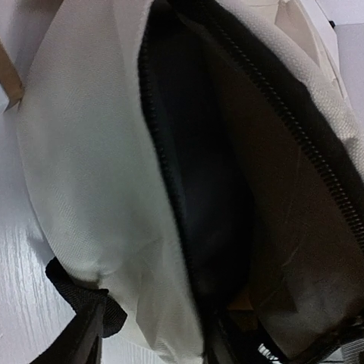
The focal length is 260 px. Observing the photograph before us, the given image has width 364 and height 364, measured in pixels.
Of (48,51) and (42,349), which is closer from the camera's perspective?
(48,51)

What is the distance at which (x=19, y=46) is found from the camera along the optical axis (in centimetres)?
10.6

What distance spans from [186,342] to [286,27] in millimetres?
295

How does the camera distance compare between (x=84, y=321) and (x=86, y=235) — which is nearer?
(x=84, y=321)

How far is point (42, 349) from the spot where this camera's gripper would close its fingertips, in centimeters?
11.9

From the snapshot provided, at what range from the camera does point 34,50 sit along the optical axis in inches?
4.44

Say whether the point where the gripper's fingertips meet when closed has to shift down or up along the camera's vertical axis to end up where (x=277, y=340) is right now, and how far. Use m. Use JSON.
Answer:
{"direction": "down", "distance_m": 0.020}

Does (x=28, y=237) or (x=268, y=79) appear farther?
(x=28, y=237)

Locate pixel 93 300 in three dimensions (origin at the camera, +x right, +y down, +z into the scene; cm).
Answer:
(-3.1, 4.4, 8.3)

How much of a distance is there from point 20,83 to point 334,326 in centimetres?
14.8

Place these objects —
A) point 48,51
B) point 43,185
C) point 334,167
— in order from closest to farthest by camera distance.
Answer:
point 334,167 < point 48,51 < point 43,185

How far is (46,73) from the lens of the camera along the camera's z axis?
8.4 centimetres

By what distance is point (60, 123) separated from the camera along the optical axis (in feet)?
0.292

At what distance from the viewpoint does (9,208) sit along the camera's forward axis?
0.386 feet

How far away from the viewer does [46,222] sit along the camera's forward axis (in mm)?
113

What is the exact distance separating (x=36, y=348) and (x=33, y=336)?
0.040 ft

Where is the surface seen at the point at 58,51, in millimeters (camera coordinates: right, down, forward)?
(-45, -49, 80)

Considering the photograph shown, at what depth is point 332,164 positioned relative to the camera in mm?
59

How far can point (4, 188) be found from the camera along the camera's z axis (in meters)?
0.115

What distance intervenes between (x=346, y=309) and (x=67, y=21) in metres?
0.141

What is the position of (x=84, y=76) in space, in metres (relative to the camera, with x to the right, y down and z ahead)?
(-0.032, -0.036, 0.078)

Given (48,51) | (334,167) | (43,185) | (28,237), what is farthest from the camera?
(28,237)

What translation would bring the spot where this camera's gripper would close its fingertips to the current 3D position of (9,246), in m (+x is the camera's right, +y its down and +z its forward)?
(-0.087, -0.013, 0.025)

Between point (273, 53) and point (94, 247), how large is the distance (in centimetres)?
10.7

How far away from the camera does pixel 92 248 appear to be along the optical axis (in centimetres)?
11.5

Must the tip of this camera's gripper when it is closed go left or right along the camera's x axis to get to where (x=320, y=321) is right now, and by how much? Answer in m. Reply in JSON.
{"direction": "right", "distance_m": 0.061}

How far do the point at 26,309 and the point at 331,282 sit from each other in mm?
165
